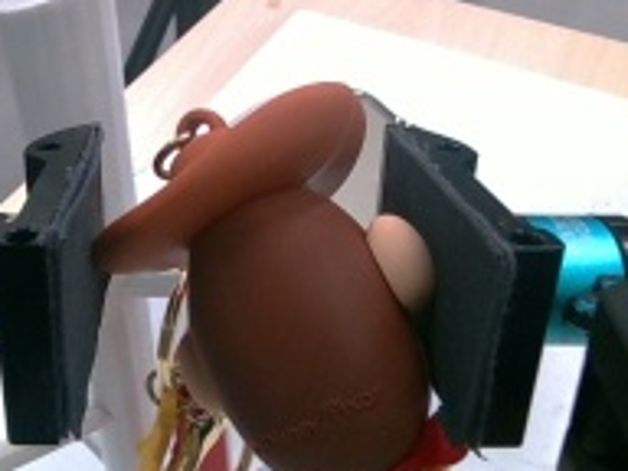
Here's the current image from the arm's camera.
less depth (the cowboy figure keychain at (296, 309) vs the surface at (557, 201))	cowboy figure keychain at (296, 309)
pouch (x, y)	Can't see any pouch.
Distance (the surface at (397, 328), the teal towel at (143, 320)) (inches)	Not in view.
